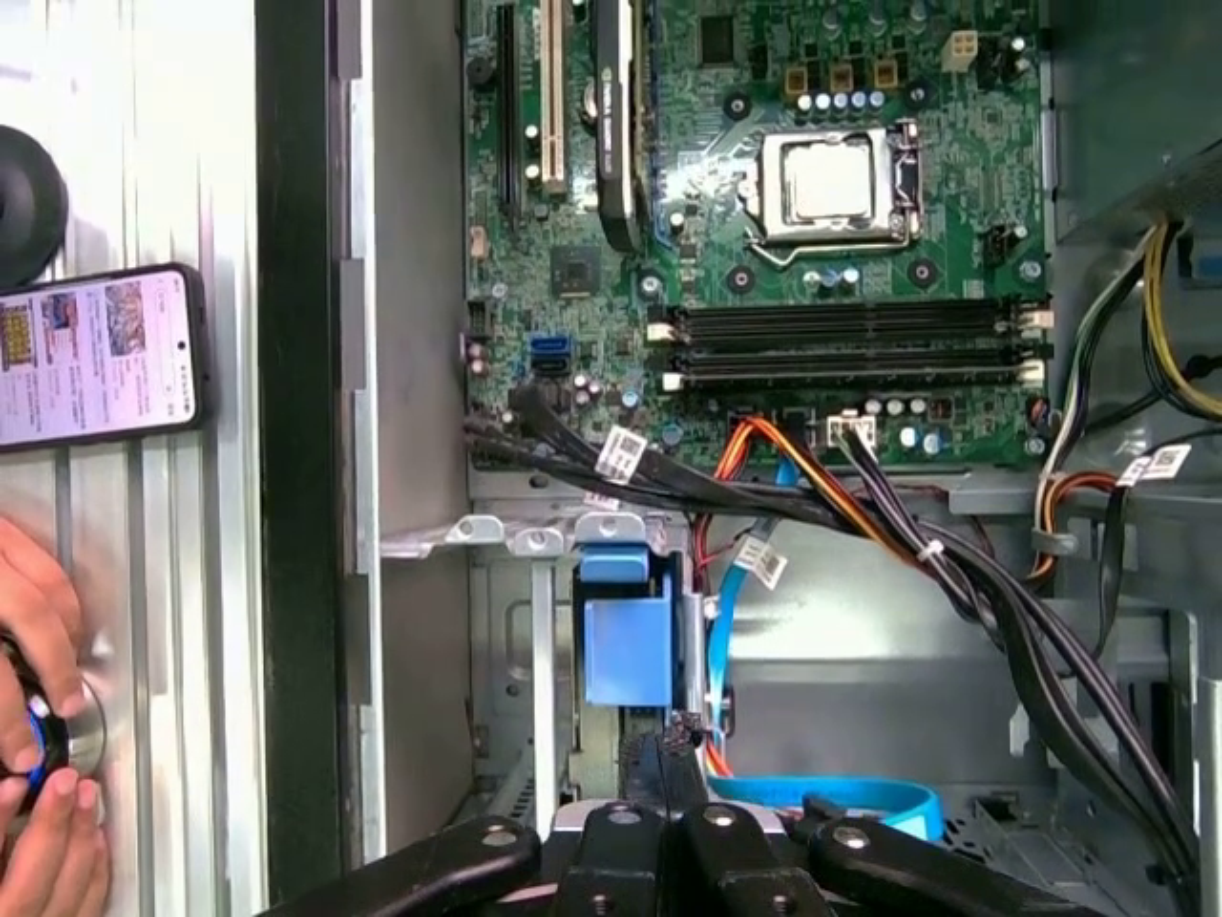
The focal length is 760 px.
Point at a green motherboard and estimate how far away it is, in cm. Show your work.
Pixel: (821, 258)
Edge pixels: (468, 233), (1043, 233)
Size in pixels = 1043 − 468 = 575 px
Real size ≈ 24.4 cm
Depth = focal length × real size ÷ size in pixels = 760 × 24.4 ÷ 575 = 32.3 cm
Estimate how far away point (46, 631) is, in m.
0.352
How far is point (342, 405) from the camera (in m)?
0.183
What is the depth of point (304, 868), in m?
0.178
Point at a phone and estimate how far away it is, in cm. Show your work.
Pixel: (100, 352)
Edge pixels: (93, 276), (108, 440)
Size in pixels = √((108 − 93)² + (440 − 276)²) = 165 px
Real size ≈ 8.0 cm
Depth = focal length × real size ÷ size in pixels = 760 × 8.0 ÷ 165 = 36.8 cm
